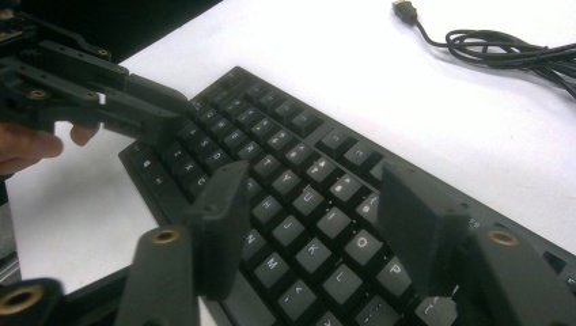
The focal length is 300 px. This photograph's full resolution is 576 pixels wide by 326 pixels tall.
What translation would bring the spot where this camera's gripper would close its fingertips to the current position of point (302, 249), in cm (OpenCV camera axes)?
(-0.2, 3.6, 3.2)

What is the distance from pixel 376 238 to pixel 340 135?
0.223ft

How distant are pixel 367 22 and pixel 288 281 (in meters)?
0.27

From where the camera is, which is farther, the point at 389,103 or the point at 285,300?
the point at 389,103

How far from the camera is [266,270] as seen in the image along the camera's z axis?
5.63 inches

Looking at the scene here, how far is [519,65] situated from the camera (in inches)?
8.07

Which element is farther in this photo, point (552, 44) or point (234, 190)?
point (552, 44)

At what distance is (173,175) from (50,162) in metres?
0.16

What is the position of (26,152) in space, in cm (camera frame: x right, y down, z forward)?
(-16.0, -0.6, 18.0)

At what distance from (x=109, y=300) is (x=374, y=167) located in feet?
0.44

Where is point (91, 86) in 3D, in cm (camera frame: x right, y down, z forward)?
(-13.2, -5.2, 19.7)

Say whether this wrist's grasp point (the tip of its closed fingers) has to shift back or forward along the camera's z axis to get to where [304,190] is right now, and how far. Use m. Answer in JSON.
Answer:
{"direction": "forward", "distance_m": 0.052}

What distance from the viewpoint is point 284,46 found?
30.6 centimetres

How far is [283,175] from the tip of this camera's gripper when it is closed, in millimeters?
63

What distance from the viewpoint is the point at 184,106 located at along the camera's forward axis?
0.684 ft

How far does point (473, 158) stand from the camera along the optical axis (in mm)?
177

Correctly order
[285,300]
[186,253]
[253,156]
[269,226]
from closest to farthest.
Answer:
1. [186,253]
2. [285,300]
3. [269,226]
4. [253,156]

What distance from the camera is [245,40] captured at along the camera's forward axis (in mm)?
337

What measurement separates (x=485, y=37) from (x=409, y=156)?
0.12 m

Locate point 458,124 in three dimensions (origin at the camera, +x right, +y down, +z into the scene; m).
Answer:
(0.113, -0.026, 0.194)

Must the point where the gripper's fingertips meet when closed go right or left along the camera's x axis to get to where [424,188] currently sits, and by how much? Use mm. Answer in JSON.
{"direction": "right", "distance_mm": 29}

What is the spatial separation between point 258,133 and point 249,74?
8.0 cm

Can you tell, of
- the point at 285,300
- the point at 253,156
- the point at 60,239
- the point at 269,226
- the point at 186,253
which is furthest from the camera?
the point at 60,239

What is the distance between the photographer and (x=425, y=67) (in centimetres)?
23.6

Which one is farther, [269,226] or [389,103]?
[389,103]

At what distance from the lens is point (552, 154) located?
166 millimetres

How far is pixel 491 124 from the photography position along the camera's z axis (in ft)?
0.62
